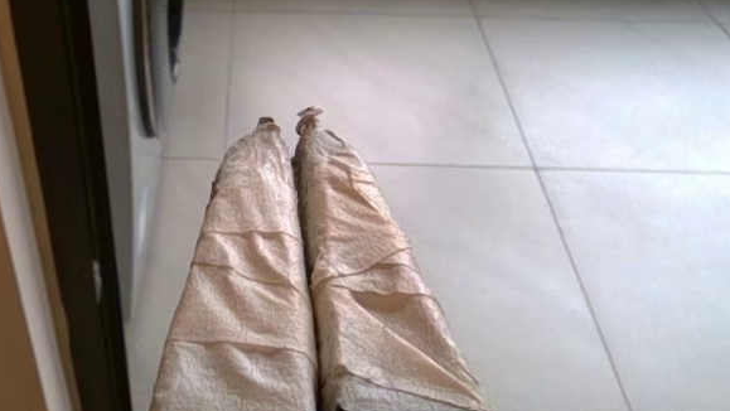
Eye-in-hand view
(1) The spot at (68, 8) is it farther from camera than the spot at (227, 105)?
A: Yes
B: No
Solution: B
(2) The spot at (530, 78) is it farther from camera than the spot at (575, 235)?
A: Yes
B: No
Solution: A
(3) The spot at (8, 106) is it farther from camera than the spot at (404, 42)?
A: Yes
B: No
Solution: B
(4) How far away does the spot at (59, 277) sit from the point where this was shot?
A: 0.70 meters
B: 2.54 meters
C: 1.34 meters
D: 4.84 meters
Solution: A
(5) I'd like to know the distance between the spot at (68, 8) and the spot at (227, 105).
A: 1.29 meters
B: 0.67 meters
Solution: A
